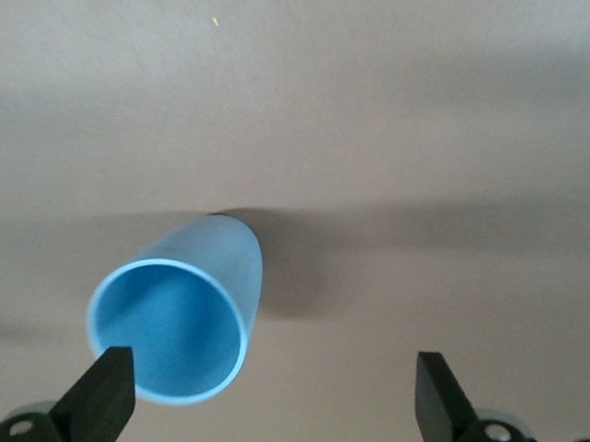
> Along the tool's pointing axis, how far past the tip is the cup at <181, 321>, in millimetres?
131 mm
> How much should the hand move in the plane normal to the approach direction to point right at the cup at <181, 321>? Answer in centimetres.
left by 7 cm / down by 3 cm
